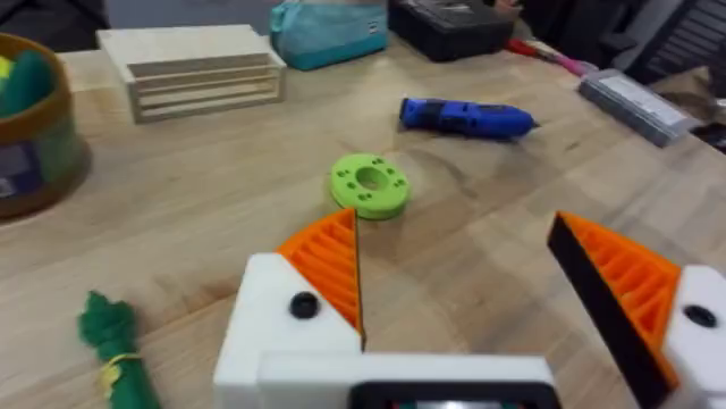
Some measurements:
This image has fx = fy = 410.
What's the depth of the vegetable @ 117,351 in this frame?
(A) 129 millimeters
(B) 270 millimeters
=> (B) 270 millimeters
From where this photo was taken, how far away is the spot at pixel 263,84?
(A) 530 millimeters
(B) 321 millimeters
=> (A) 530 millimeters
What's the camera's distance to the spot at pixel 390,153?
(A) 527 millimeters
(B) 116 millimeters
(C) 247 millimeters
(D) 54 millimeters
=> (A) 527 millimeters
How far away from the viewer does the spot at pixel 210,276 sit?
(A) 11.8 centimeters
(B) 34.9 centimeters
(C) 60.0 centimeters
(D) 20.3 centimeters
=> (B) 34.9 centimeters
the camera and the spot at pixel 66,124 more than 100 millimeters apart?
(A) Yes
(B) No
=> (A) Yes
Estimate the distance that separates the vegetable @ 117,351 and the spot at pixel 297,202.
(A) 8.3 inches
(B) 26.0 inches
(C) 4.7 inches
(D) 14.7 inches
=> (A) 8.3 inches
